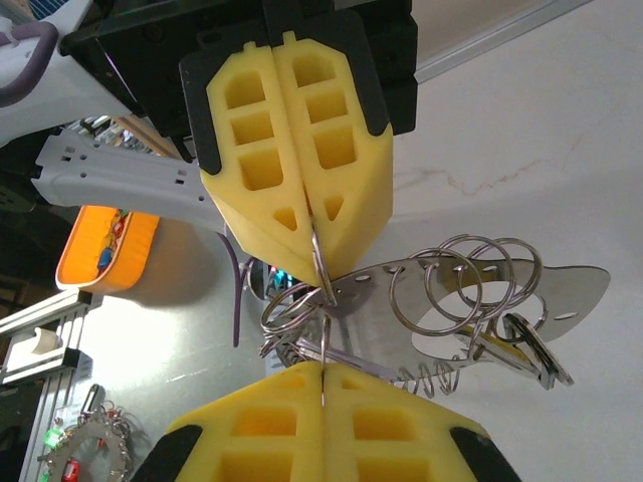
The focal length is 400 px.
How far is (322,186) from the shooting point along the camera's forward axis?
96mm

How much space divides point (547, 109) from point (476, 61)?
0.429ft

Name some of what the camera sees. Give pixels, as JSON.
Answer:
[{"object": "small brassy-yellow key", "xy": [510, 347]}, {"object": "silvery coil spring", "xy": [437, 377]}, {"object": "flat silvery metal plate", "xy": [573, 291]}]

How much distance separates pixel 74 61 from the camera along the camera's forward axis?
0.220 meters

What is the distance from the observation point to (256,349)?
49.0cm

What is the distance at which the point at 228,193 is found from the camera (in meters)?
0.098

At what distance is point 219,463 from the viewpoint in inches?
2.26

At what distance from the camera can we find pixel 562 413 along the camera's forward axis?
0.320 m

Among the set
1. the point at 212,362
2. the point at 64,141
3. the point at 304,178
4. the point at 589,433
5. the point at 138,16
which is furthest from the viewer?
the point at 212,362

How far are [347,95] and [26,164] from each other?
1.190ft

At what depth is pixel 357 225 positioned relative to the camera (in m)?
0.097

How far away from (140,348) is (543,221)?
1.847ft

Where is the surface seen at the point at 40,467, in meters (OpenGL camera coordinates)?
(-0.417, -0.339, -0.585)

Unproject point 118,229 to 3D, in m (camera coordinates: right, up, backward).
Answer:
(-0.381, 0.022, -0.742)

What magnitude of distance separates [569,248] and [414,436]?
376 mm

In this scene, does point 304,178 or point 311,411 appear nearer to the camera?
point 311,411

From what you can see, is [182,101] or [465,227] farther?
[465,227]

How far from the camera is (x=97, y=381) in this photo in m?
0.606
